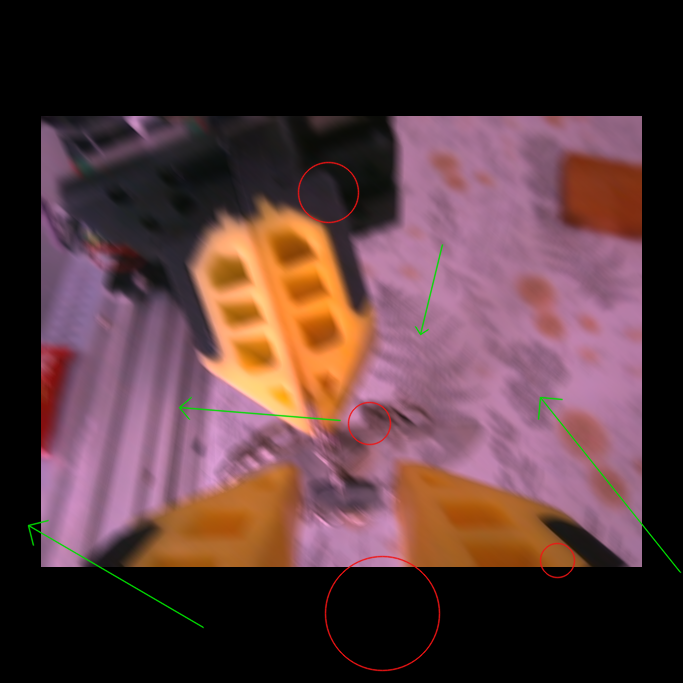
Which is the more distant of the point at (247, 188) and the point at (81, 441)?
point at (81, 441)

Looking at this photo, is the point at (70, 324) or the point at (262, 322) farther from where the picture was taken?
point at (70, 324)

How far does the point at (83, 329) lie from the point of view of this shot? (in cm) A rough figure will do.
34

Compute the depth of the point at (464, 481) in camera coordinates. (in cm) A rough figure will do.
8

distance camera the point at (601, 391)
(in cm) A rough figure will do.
32

